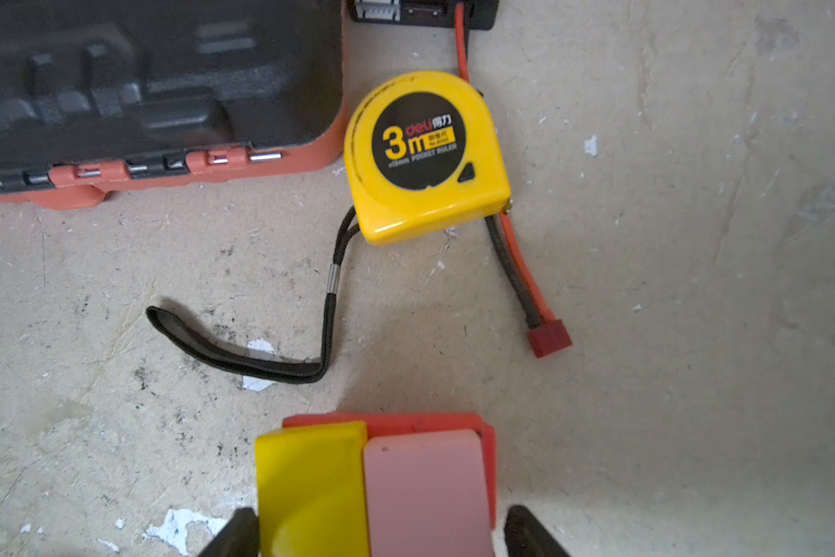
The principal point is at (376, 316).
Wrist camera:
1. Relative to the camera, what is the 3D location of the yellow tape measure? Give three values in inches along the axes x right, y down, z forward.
0.6, -2.2, 5.3
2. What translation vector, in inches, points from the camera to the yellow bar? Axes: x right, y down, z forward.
-0.7, 1.7, 3.6
